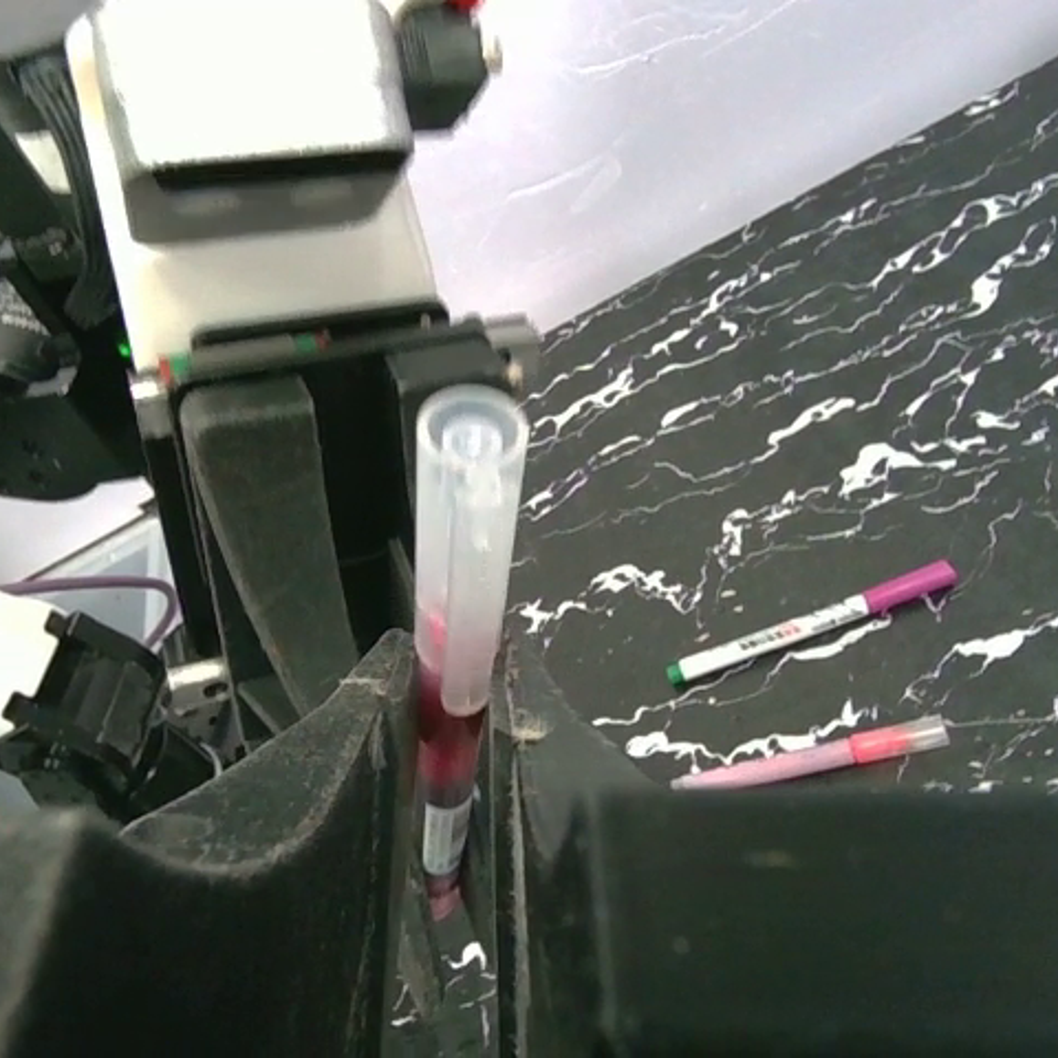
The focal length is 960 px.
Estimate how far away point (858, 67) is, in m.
0.675
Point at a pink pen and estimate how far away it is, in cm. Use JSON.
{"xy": [918, 737], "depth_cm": 40.4}
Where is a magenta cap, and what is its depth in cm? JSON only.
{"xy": [931, 578], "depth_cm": 44.4}
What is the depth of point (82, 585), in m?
0.763
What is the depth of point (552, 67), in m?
0.627
